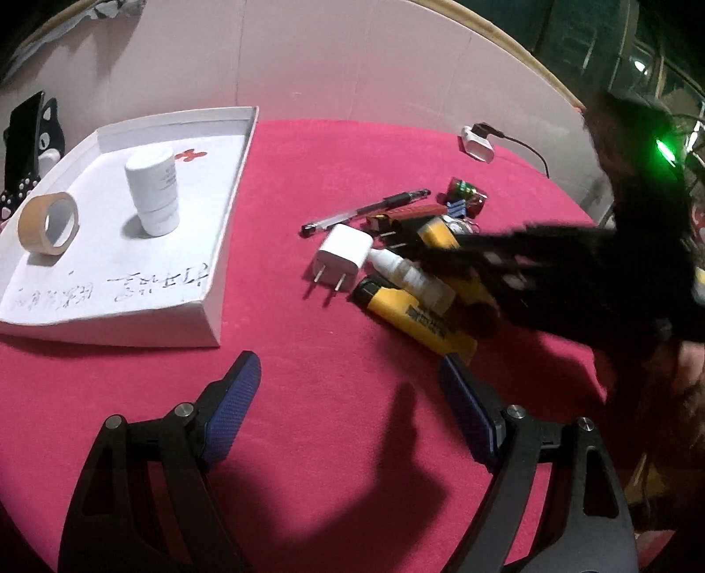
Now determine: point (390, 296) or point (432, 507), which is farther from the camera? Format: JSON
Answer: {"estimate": "point (390, 296)"}
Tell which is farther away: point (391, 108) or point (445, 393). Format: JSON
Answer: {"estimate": "point (391, 108)"}
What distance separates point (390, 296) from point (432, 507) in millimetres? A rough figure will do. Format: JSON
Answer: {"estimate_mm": 116}
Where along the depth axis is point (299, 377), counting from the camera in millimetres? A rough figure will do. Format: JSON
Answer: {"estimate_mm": 125}
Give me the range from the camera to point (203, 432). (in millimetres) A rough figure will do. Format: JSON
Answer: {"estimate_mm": 63}
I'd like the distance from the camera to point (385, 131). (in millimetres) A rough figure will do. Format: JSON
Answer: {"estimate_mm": 378}
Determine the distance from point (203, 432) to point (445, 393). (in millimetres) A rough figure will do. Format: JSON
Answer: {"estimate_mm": 93}
